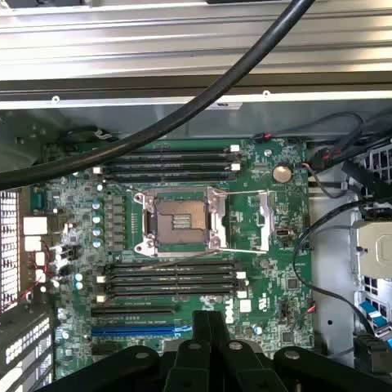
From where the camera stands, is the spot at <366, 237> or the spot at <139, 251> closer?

spot at <366, 237>

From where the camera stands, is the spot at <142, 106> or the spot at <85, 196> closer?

spot at <142, 106>

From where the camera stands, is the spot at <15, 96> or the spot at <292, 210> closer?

spot at <15, 96>

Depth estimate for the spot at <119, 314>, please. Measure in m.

0.343

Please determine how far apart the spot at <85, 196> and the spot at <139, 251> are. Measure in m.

0.086

